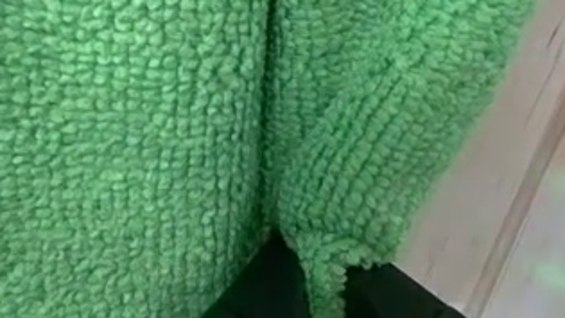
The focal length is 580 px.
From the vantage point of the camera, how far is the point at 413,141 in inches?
3.53

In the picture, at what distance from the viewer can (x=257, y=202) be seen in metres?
0.099

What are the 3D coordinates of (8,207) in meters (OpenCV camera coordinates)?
(-0.040, 0.007, 0.083)

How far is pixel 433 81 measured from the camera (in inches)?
3.44

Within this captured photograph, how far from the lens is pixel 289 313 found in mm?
72

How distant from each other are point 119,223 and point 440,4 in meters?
0.059

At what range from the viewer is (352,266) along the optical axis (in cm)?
8.8

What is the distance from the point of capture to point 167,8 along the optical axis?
0.077 metres

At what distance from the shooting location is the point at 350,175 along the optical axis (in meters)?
0.091

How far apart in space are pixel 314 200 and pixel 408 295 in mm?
23

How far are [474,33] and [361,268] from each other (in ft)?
0.128

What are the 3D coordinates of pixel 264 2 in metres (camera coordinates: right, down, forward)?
(-0.003, -0.023, 0.085)

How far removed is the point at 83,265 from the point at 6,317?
0.047 feet

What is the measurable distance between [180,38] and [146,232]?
3.2 cm

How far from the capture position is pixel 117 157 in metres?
0.084

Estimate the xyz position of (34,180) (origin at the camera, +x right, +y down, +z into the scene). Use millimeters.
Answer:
(-35, 3, 82)

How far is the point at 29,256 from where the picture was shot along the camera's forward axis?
8.7 centimetres

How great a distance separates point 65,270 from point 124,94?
3.1cm
